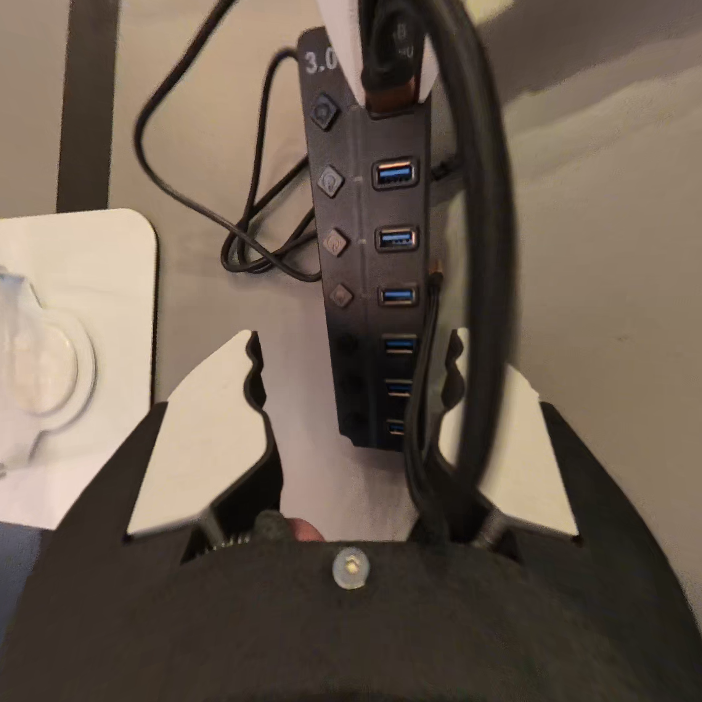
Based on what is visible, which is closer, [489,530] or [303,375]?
[489,530]

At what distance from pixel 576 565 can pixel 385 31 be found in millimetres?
132

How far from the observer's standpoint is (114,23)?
0.231 meters

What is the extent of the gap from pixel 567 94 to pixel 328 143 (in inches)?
5.95

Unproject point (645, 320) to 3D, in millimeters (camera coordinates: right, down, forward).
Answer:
(151, -15, 157)

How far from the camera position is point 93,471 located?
0.214 meters

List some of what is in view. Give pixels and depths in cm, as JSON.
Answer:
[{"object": "grey table", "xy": [601, 304], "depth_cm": 16.1}, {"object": "long black USB hub", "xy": [344, 209], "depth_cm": 12.2}]

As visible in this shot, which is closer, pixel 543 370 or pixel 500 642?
pixel 500 642

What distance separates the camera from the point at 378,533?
0.179 metres

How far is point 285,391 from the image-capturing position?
19.3 centimetres

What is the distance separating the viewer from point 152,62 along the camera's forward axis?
22.3cm

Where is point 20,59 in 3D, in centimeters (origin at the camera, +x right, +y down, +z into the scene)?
(-26.1, -23.0, 24.8)

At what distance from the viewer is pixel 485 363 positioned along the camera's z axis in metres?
0.048

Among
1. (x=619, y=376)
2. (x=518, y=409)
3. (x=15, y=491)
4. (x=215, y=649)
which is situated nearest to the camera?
(x=215, y=649)

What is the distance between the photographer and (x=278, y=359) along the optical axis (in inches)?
7.68

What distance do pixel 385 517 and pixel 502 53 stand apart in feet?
0.902

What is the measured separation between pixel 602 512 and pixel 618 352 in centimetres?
13.7

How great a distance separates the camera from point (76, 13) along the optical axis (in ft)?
0.784
